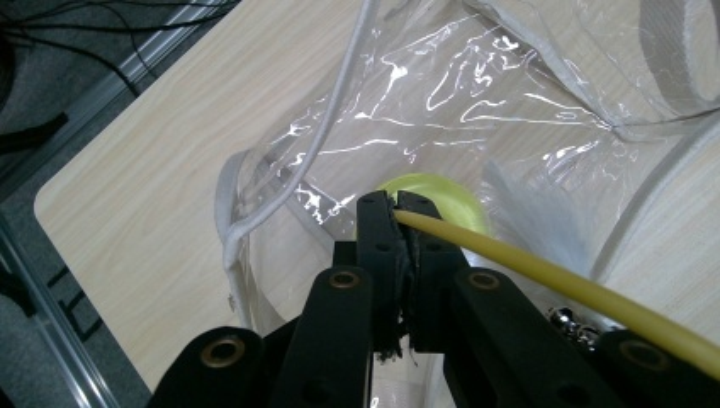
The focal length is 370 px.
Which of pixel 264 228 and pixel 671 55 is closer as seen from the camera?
pixel 671 55

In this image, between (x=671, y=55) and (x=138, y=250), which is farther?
(x=138, y=250)

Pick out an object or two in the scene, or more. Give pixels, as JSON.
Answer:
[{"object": "white edge band", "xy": [328, 128]}, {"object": "thin yellow stick", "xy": [545, 274]}]

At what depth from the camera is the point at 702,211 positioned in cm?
28.7

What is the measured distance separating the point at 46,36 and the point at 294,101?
1.290 meters

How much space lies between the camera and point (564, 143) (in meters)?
0.305

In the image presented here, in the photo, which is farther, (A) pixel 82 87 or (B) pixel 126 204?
(A) pixel 82 87

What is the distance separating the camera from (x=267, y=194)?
334mm

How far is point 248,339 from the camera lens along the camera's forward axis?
6.1 cm

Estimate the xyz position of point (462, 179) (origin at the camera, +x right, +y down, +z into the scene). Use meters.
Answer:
(0.088, -0.021, 0.316)

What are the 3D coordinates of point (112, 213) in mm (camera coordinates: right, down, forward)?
(-241, 9, 357)

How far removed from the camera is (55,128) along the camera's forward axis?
1.096m

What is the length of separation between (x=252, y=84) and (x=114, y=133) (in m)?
0.150

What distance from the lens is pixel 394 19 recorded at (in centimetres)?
32.9

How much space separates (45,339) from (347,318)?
1.368 metres

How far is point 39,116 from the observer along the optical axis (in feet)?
3.675

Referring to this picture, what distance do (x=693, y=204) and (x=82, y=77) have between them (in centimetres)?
143.1

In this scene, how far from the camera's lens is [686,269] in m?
0.285
